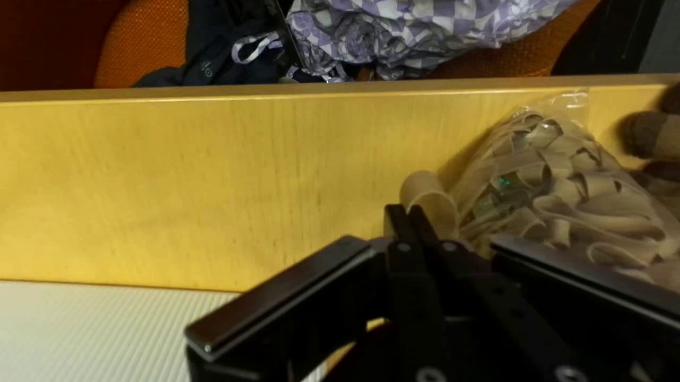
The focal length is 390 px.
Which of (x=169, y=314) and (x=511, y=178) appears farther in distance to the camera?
(x=169, y=314)

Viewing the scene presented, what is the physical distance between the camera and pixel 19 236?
0.328 metres

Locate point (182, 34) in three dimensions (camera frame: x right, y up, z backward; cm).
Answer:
(-21.0, 21.0, -52.2)

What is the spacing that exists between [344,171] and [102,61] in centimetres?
45.8

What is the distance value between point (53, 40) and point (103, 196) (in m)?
0.280

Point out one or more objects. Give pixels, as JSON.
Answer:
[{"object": "curled tan strip", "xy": [429, 194]}]

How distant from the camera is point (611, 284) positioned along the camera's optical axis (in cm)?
10.1

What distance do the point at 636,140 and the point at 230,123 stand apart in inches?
10.95

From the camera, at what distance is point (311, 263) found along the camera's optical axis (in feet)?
0.373

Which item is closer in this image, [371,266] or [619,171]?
[371,266]

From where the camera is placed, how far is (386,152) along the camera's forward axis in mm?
282

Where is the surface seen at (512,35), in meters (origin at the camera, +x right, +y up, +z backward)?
(0.114, 0.103, -0.258)

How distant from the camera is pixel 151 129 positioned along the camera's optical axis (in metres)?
0.276

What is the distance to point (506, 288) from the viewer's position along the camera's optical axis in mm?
96

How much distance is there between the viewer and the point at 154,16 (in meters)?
0.516

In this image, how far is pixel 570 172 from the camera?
209 mm

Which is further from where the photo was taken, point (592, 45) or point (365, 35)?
point (592, 45)

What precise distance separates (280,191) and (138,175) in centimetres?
10.7
